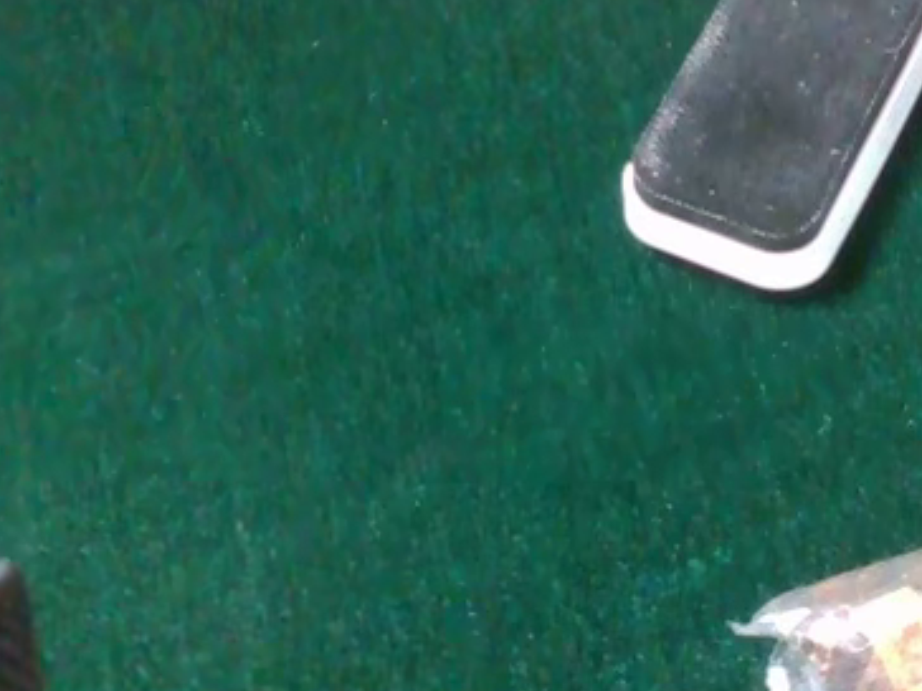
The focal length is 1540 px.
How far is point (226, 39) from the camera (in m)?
0.485
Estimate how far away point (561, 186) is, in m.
0.441
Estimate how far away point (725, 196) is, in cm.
40.1
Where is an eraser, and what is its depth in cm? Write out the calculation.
Location: (756, 163)
Endpoints: (706, 30), (900, 127)
Span in pixels = √((900 − 706)² + (127 − 30)²) = 217 px
Real span ≈ 6.0 cm
Distance from the camera = focal length × real span / span in pixels = 1540 × 6.0 / 217 = 42.6 cm
